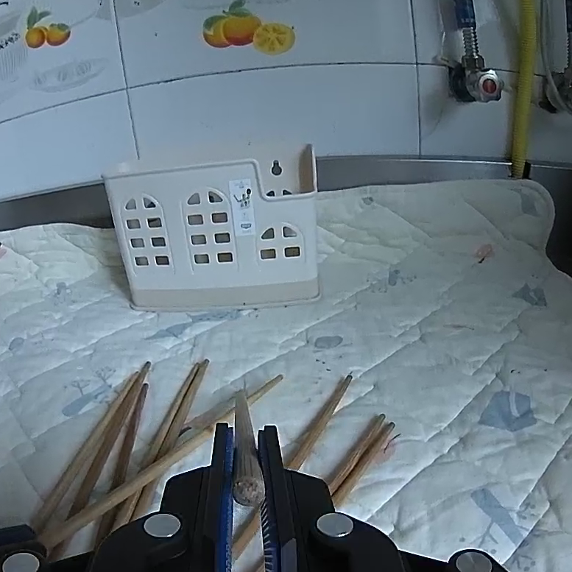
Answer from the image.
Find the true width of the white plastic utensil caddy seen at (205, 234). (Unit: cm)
18.7
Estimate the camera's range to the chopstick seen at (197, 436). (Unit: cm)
29.0
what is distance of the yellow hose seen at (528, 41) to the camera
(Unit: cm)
34.2
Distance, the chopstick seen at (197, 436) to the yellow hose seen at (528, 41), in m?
0.511
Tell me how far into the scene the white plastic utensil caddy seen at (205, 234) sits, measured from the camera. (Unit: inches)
15.9
